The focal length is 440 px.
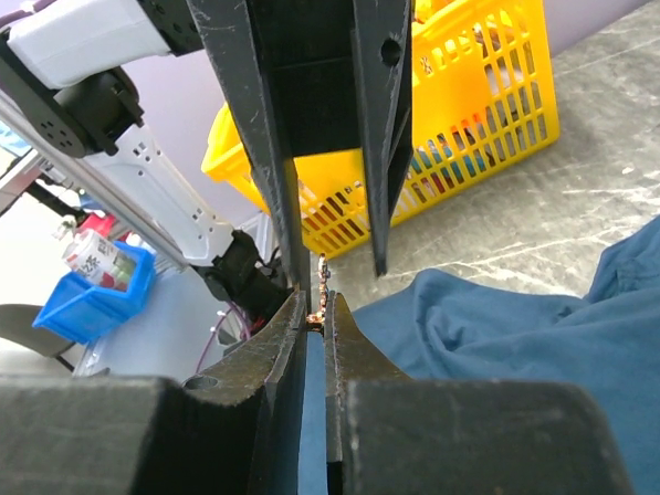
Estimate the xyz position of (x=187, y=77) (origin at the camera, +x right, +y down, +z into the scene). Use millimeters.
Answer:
(-244, -290, 740)

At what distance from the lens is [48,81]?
1.270 feet

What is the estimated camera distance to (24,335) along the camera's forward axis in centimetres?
201.4

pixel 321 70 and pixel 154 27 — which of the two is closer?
pixel 321 70

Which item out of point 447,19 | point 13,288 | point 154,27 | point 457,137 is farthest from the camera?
point 13,288

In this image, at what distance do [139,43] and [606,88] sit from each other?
0.60m

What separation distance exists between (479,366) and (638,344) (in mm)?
122

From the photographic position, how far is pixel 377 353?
3.63 inches

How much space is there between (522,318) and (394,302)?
0.526ft

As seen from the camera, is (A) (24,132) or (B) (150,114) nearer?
(A) (24,132)

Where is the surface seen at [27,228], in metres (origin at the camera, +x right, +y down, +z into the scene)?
(-1.749, -0.112, 2.493)

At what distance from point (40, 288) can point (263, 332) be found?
2795 mm

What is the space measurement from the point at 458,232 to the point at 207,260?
13.04 inches

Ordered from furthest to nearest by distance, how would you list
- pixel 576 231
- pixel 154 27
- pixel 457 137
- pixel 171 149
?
pixel 171 149, pixel 457 137, pixel 576 231, pixel 154 27

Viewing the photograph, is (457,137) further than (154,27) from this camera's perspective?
Yes

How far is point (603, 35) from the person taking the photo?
67.8 centimetres

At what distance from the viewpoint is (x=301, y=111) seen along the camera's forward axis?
0.657ft

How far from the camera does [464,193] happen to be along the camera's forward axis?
0.61 m

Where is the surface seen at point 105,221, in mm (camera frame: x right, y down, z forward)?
(-740, -86, 1430)

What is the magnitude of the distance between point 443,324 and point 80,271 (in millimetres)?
782

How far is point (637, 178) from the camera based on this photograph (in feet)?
1.55

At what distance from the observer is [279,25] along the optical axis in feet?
0.56

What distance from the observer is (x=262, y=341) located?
0.319 feet
